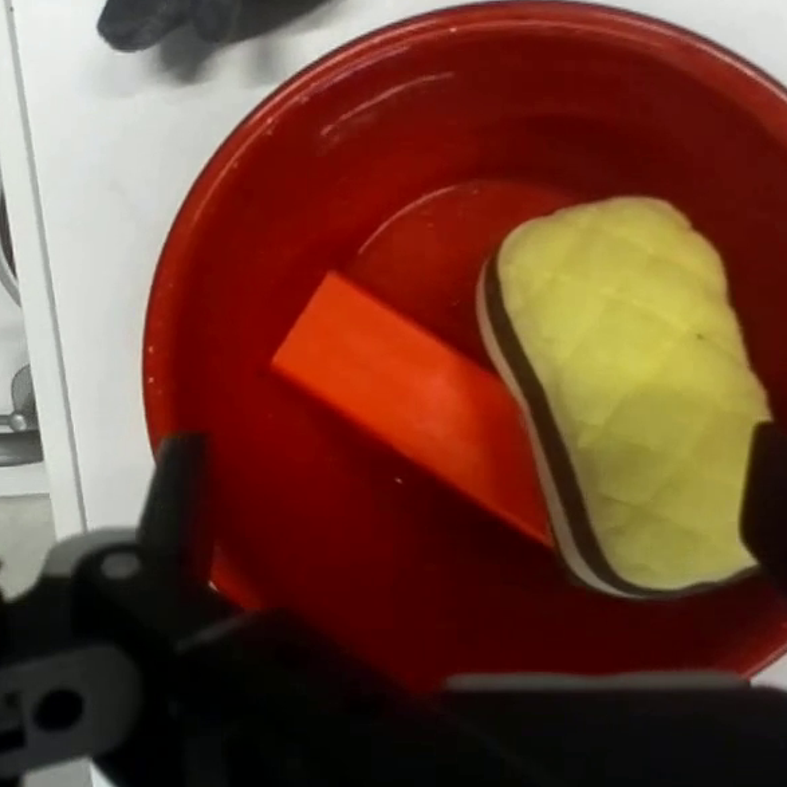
The 3D distance between the orange block at (406,394) and the red bowl at (309,188) comes to 2.2 inches.
The depth at the red bowl is 9.3 inches.
The physical width of the yellow plushy comes out to 1.8 inches.
The range from the camera to the yellow plushy is 7.9 inches.
The distance between the lens and the orange block is 9.5 inches.
